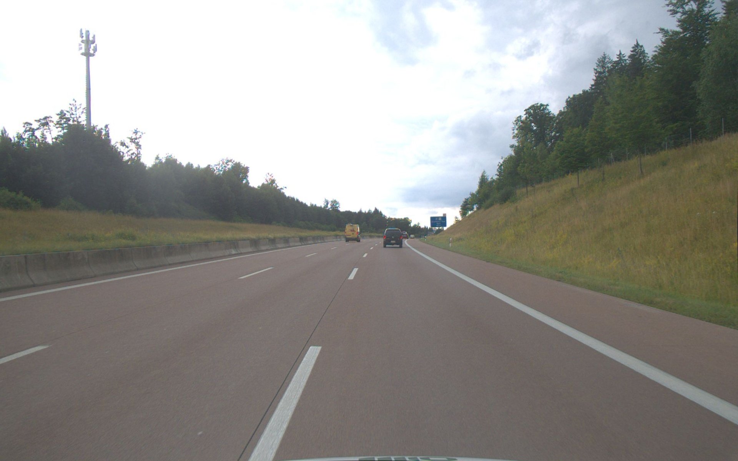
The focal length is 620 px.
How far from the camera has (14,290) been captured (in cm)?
1517

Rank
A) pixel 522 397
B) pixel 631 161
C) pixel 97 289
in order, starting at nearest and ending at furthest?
pixel 522 397 → pixel 97 289 → pixel 631 161

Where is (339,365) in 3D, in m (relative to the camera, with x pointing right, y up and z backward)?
(-0.40, -1.50, -7.02)

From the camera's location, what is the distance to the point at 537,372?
22.6 feet

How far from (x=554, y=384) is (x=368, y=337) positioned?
335cm

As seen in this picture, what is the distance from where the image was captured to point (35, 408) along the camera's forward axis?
530 cm

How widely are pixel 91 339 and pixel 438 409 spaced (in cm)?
558

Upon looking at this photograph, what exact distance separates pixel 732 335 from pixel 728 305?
10.4 feet

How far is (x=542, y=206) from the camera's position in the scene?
58632mm

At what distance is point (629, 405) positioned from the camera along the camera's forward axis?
5.58 m

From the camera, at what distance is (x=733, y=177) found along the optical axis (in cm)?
2738

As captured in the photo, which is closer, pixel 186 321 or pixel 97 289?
pixel 186 321

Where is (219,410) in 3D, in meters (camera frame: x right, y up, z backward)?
(-1.31, -1.47, -5.20)

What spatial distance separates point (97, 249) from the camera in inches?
815

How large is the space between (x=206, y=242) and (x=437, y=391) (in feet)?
96.2

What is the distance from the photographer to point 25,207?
70766mm

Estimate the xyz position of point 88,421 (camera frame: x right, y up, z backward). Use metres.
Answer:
(-2.31, -1.49, -4.99)

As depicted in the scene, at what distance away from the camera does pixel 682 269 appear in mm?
17254

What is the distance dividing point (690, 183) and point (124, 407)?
3042 centimetres

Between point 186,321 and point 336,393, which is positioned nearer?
point 336,393

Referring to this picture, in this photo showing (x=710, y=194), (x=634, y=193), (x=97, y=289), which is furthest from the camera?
(x=634, y=193)

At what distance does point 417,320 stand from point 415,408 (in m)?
5.34

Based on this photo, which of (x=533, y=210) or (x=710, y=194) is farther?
(x=533, y=210)
